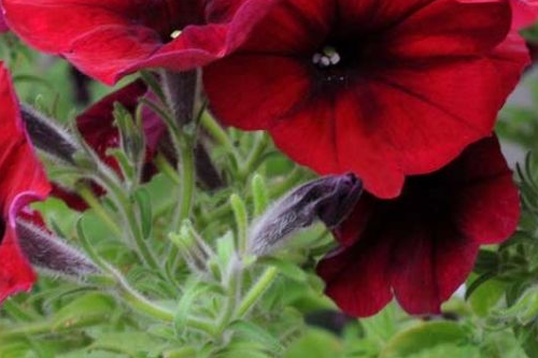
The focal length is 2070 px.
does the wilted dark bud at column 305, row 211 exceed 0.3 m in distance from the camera yes
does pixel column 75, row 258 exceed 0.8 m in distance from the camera no
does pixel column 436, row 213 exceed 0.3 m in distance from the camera yes
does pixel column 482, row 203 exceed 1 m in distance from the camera no
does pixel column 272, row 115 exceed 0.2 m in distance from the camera yes
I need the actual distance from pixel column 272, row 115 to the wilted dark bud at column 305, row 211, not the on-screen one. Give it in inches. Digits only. 0.8
